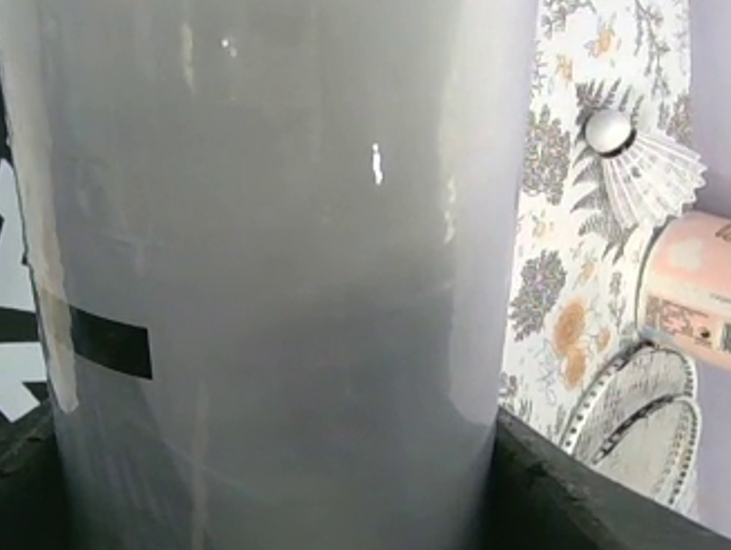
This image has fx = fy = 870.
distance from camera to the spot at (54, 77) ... 3.2 in.
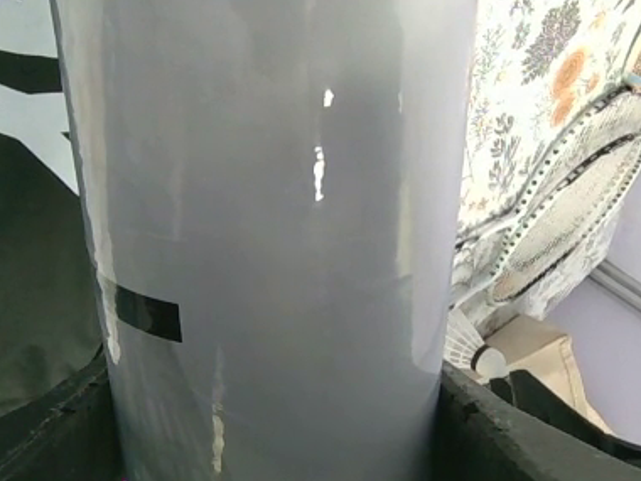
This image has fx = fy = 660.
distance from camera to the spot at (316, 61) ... 3.0 in.
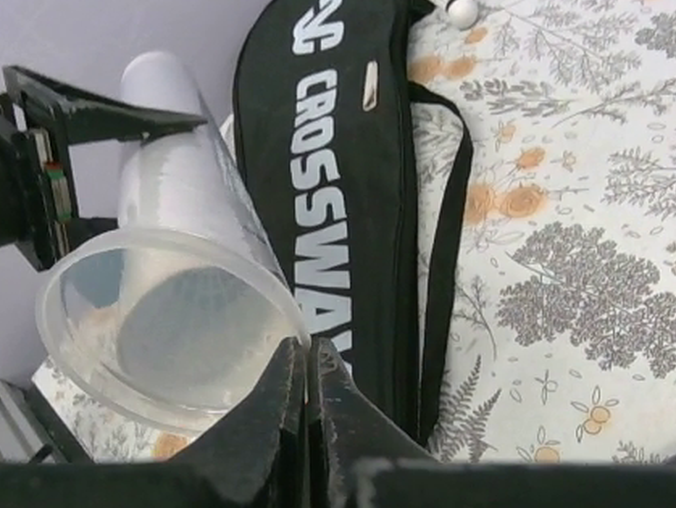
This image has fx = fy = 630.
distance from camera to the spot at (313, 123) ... 24.2 in.
